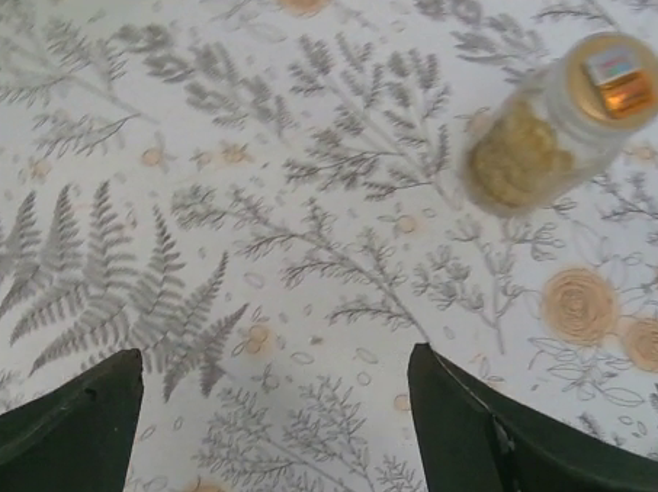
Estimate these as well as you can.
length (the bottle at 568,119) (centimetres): 10.0
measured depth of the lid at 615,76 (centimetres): 20.2
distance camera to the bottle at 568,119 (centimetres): 20.8
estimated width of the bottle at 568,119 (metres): 0.048
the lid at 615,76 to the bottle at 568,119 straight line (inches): 0.8
